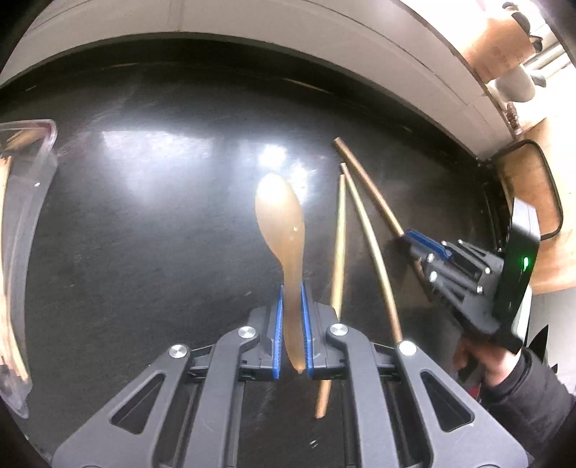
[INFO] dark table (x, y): (143, 251)
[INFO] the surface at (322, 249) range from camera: 0.19 metres
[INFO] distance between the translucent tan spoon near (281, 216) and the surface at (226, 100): 0.15 metres
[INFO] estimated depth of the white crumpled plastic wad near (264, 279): not found
